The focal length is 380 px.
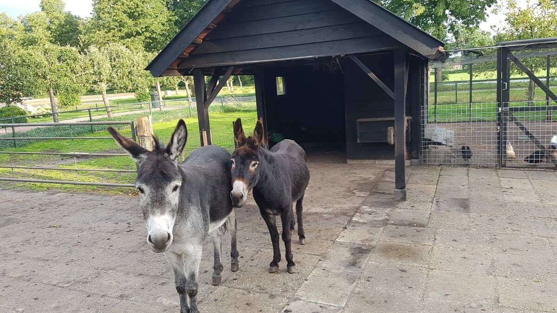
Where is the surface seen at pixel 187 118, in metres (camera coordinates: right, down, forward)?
(-5.90, -2.48, 24.98)

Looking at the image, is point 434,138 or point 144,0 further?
point 144,0

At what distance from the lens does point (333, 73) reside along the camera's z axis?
11.5m

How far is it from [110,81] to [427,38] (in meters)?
23.2

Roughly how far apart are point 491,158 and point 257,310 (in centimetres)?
808

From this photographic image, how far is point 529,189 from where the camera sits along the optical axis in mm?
7168

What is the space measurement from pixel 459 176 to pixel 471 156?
1.80 metres

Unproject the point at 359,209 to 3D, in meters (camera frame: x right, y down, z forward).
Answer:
(1.38, 0.90, 6.50)

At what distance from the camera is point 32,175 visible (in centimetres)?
1061

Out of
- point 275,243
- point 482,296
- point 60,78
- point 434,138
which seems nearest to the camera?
point 482,296

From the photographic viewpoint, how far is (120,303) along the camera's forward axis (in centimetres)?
393

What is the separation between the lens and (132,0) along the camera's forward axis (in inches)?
1345

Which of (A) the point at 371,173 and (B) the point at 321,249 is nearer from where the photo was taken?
(B) the point at 321,249

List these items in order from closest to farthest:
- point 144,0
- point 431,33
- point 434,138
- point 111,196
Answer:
point 111,196
point 434,138
point 431,33
point 144,0

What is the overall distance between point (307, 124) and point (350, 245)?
8.22 metres

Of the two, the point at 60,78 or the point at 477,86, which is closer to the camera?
the point at 477,86

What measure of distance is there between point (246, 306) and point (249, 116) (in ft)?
67.8

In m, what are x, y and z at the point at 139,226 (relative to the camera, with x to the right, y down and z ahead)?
(-2.28, 1.16, 6.29)

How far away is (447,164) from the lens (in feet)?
30.8

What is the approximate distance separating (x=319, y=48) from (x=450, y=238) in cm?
399

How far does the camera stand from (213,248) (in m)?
5.00

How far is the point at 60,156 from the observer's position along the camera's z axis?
45.7 feet

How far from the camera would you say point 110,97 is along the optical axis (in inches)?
1946
